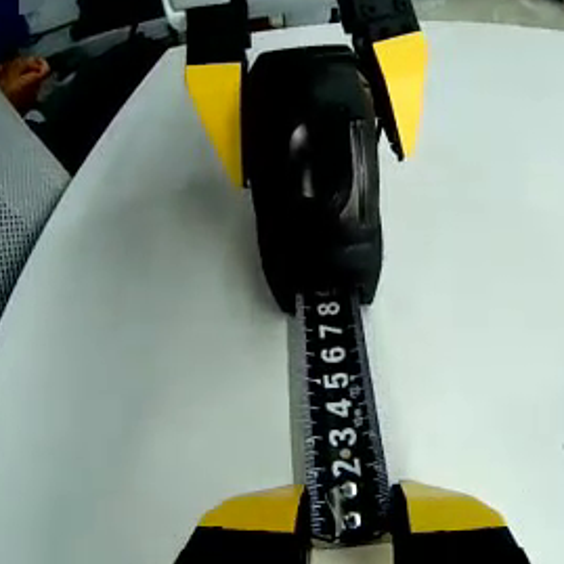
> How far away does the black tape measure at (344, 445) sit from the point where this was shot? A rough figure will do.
Roughly 12 centimetres from the viewpoint.
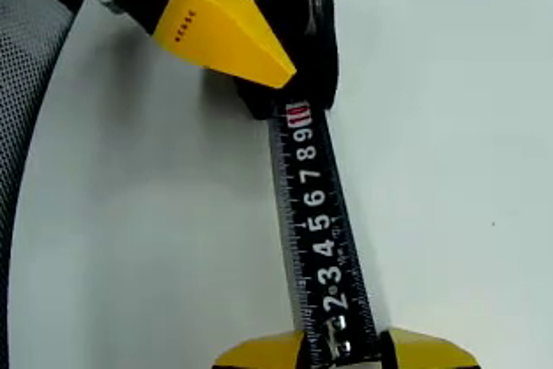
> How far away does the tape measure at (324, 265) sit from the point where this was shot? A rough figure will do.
Roughly 12 centimetres from the viewpoint.
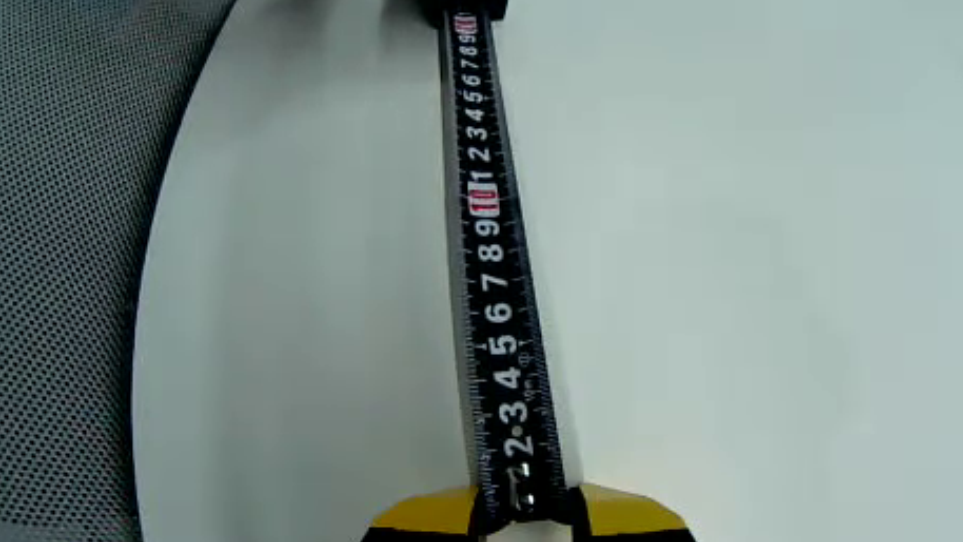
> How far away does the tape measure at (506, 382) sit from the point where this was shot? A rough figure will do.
Roughly 12 centimetres from the viewpoint.
